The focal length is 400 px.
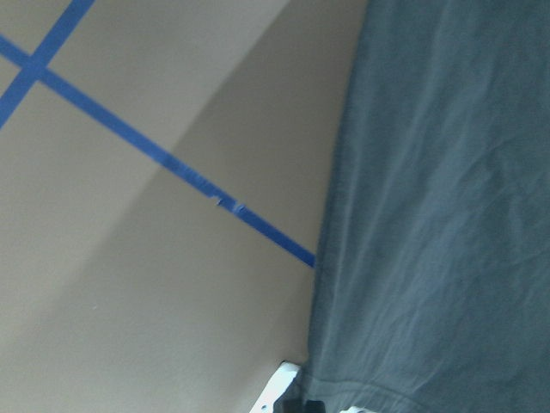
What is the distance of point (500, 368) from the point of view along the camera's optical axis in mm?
340

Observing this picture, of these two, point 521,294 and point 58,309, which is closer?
point 58,309

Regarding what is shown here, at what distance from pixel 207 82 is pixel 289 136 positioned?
0.070 meters

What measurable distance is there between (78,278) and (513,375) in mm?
356

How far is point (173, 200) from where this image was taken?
28.2 cm

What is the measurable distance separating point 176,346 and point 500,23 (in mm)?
343

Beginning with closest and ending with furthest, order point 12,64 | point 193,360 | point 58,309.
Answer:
point 12,64
point 58,309
point 193,360

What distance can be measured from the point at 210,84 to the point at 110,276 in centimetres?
15.1

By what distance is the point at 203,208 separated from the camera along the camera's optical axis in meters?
0.288

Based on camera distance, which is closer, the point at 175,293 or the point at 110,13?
the point at 110,13

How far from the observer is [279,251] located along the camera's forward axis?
309 mm

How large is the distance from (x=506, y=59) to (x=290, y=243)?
218 mm

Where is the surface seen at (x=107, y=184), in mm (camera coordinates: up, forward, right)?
(16, 269, -113)

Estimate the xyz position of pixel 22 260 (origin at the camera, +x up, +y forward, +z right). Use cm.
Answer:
(-3.4, 26.0, -16.5)

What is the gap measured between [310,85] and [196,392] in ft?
0.822

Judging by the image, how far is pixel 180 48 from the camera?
271 millimetres

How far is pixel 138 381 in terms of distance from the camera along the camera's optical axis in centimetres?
29.6

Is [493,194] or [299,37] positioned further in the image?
[493,194]

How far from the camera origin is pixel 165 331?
295mm

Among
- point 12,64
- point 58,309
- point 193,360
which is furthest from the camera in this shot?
point 193,360

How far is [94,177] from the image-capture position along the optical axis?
26.6 centimetres

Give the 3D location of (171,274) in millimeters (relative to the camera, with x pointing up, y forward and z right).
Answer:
(-48, 289, -75)

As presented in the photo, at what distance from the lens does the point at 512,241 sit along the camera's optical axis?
1.081ft
